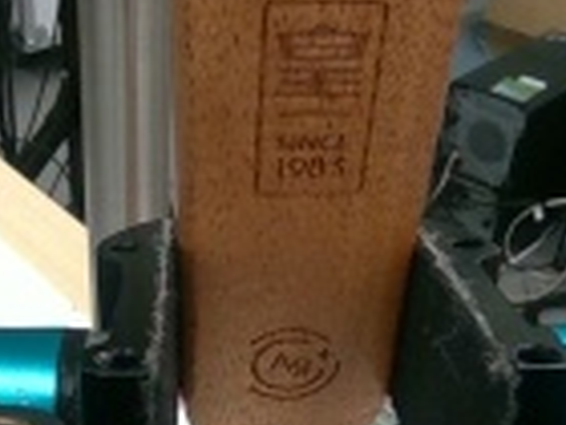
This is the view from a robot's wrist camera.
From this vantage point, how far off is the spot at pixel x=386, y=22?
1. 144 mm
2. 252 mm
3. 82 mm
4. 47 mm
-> 3
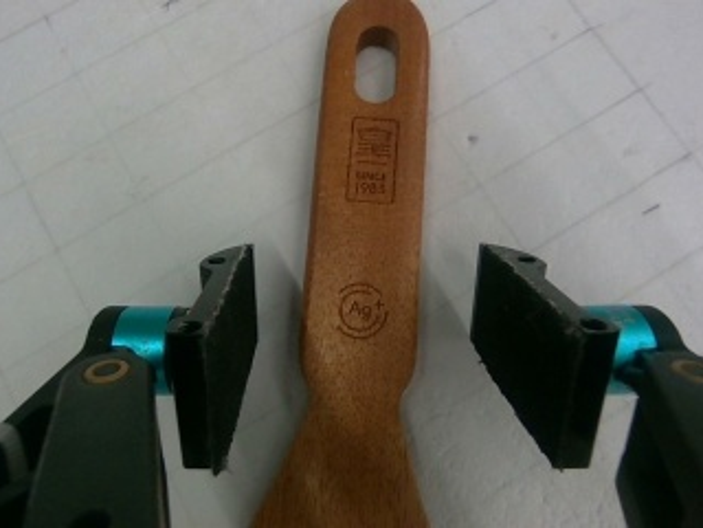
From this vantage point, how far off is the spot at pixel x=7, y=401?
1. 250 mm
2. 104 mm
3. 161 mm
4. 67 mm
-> 2
